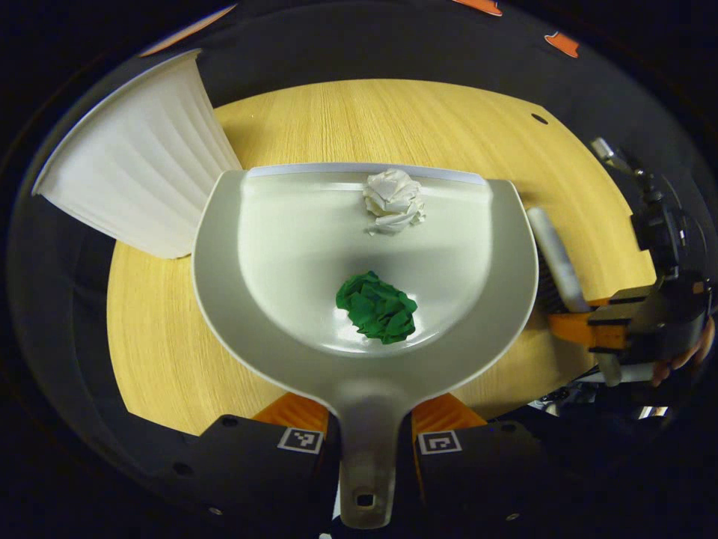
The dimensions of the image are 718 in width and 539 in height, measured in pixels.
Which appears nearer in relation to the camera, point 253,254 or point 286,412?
point 286,412

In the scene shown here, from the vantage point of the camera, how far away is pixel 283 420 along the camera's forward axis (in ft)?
0.27

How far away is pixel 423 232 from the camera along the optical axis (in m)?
0.17

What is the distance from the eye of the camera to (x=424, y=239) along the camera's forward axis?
0.545 feet

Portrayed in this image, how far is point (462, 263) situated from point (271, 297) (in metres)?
0.14

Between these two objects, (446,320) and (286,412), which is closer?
(286,412)

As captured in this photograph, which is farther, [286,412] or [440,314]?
[440,314]

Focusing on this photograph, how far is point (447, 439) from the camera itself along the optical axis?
62 millimetres

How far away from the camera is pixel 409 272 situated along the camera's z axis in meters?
0.16

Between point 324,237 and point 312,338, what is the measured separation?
80mm

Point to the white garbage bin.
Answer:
(136, 180)

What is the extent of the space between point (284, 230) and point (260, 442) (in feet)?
0.50

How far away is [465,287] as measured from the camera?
0.518ft

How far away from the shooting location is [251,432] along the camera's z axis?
0.06m

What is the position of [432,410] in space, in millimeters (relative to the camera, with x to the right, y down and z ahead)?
(33, 74, 88)

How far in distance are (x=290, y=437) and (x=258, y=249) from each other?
14.1 cm

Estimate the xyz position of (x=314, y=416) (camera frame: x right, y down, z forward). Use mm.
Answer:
(-20, 74, 86)

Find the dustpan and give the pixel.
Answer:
[308,284]

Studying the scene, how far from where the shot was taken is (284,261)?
0.537ft
